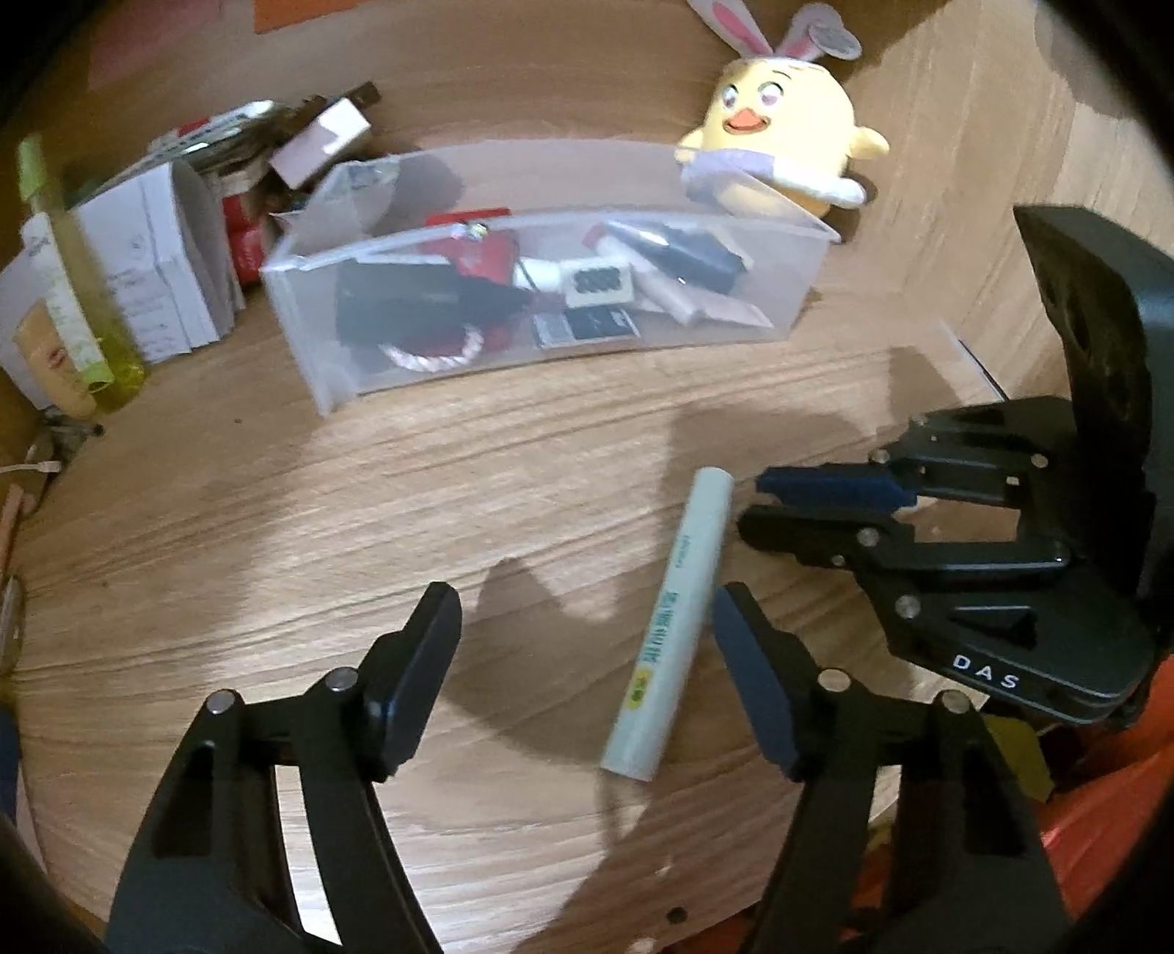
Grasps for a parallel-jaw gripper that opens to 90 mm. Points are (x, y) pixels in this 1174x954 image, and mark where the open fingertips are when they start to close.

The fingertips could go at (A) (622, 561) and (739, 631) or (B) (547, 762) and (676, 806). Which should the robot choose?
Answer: A

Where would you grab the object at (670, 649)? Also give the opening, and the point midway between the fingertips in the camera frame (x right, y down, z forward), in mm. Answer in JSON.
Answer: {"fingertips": [[620, 594], [732, 633]], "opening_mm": 39, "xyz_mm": [29, 44, 136]}

